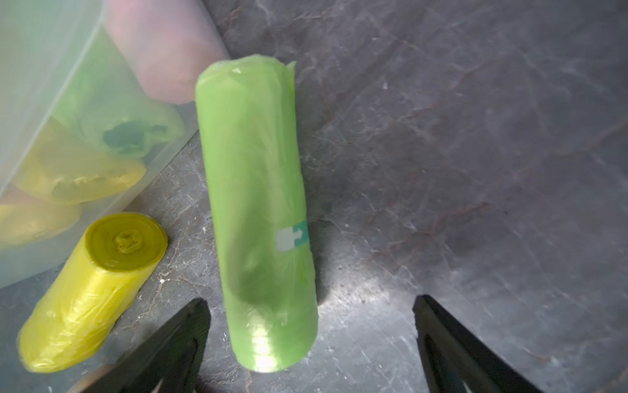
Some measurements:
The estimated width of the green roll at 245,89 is 4.7 cm.
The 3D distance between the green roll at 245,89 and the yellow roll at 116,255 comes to 13.6 cm.
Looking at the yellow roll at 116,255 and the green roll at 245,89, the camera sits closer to the green roll.
